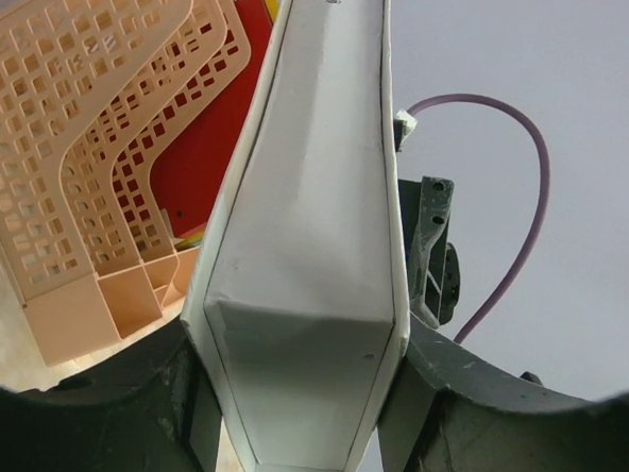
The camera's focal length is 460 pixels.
[request] checking depth order, the surface at 77,79 or the surface at 375,82 nearer the camera?
[reply] The surface at 375,82
[request] how much behind the surface at 5,292 is the surface at 505,182
[reply] 37.2 cm
[request] The surface at 589,108 is how far from the camera?
[reply] 75.6 cm
[request] Distance of the surface at 375,82 relative to the surface at 5,292?
[reply] 43.4 cm
[request] distance from camera to the surface at 28,38?
[reply] 40.5 cm
[request] So how far away from us is the surface at 48,242 in this picture?
[reply] 42.2 cm
[request] What's the straight distance from the surface at 48,242 over to the surface at 28,38?
[reply] 18.7 cm
